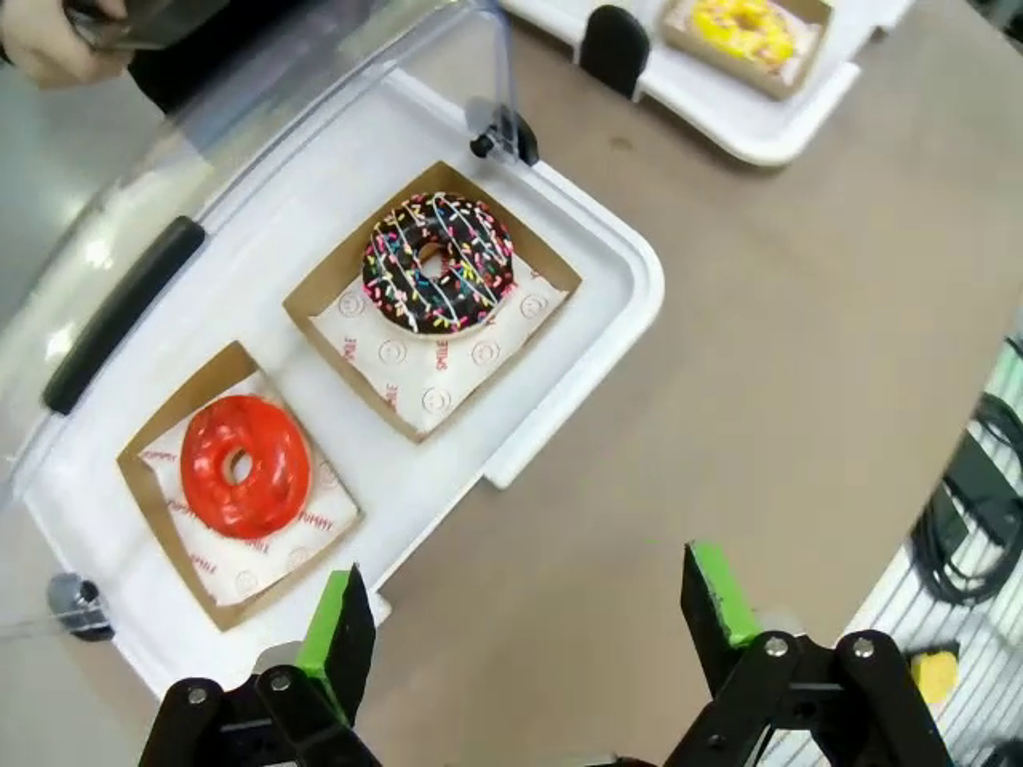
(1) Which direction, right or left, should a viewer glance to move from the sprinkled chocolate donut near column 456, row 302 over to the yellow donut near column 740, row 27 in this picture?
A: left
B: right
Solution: B
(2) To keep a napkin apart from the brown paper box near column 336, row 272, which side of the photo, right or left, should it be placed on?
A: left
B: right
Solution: B
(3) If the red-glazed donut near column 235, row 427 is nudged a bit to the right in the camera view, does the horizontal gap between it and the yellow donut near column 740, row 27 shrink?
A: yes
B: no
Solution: A
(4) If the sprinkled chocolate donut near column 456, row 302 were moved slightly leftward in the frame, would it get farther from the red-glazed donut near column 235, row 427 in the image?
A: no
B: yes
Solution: A
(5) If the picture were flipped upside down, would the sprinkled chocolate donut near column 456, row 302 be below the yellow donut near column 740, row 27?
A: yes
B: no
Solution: B
